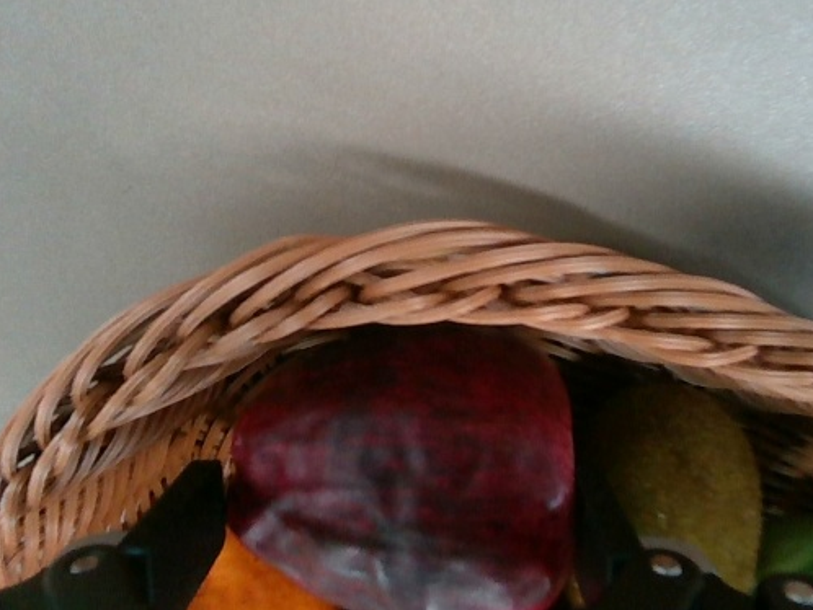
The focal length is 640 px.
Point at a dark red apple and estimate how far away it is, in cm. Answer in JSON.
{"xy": [397, 472], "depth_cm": 12.5}
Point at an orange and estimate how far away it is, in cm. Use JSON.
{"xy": [242, 609], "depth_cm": 16.0}
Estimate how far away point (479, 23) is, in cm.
16.1
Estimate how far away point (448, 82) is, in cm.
16.7
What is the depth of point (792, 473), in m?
0.20
